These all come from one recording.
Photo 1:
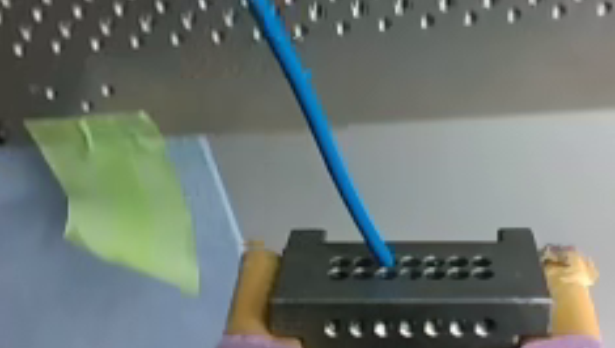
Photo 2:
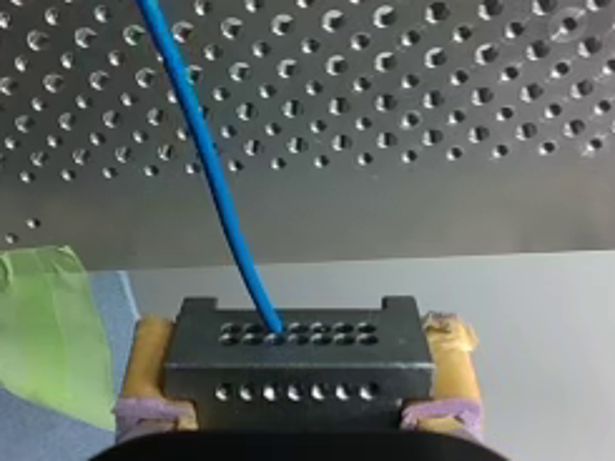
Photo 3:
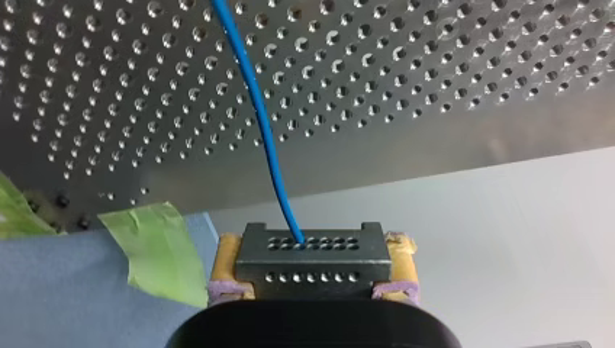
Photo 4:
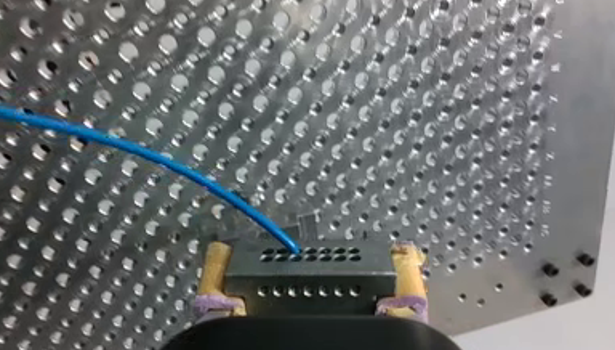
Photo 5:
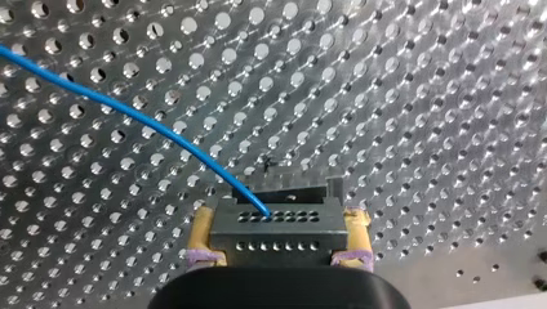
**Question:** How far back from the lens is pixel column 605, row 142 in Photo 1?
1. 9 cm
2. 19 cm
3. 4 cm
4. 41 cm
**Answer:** 4

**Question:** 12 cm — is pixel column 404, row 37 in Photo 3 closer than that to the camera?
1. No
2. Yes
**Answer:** 1

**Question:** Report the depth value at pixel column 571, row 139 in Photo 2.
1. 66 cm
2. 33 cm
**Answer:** 2

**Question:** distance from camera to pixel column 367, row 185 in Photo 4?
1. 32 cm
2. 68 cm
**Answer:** 1

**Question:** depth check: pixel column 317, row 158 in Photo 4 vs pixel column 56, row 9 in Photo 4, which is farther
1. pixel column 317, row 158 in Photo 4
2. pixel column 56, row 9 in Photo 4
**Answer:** 1

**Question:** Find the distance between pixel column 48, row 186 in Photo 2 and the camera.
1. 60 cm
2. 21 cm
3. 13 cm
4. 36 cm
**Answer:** 4

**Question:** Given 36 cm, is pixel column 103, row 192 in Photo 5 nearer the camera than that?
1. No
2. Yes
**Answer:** 2

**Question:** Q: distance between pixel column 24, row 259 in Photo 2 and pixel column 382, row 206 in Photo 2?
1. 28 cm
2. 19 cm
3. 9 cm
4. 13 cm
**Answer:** 2

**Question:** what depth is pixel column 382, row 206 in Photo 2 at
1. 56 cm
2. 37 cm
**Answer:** 2

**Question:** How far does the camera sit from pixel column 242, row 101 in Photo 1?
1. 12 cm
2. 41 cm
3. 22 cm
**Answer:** 2

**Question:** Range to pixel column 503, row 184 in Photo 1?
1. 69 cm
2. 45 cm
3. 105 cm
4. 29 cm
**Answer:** 2

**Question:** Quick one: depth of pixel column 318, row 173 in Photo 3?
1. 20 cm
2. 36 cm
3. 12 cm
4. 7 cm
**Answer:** 2

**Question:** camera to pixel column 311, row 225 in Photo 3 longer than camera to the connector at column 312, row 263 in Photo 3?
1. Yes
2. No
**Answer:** 1

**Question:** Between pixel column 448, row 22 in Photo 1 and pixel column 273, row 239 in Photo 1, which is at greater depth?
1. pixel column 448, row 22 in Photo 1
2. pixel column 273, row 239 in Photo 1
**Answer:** 2

